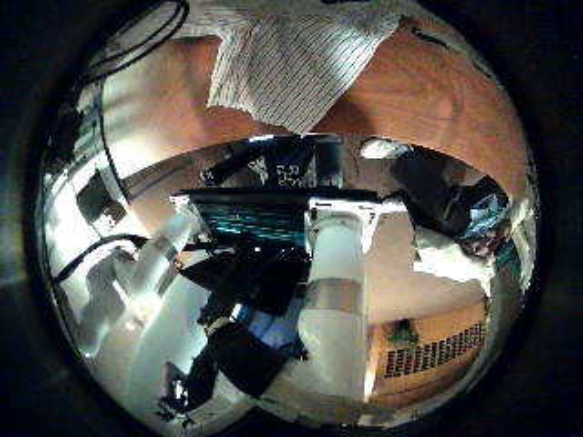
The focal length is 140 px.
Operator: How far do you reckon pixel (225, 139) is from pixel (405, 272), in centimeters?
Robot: 204.8 cm or so.
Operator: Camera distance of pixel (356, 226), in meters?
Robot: Somewhere near 0.233 m.
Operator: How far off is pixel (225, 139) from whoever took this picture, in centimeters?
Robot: 16.4 cm or so.
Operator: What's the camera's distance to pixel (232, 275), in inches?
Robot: 11.7 in.
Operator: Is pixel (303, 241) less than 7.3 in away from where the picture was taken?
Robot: no
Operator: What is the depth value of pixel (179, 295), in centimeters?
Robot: It's 63.8 cm away.
